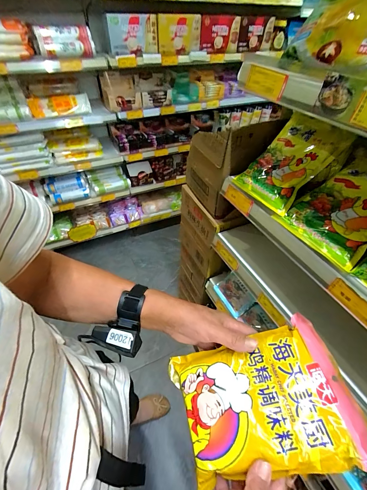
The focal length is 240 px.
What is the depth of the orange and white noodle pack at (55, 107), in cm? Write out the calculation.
Endpoints: (28, 109), (89, 103)
True span ≈ 33.0 cm
Apparent span = sqrt((89 - 28)^2 + (109 - 103)^2) = 61 px
Distance from the camera = focal length * true span / apparent span = 240 * 33.0 / 61 = 129.8 cm
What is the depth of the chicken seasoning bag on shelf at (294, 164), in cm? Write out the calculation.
Endpoints: (331, 125), (261, 202)
True span ≈ 23.5 cm
Apparent span = sqrt((331 - 261)^2 + (202 - 125)^2) = 104 px
Distance from the camera = focal length * true span / apparent span = 240 * 23.5 / 104 = 54.2 cm
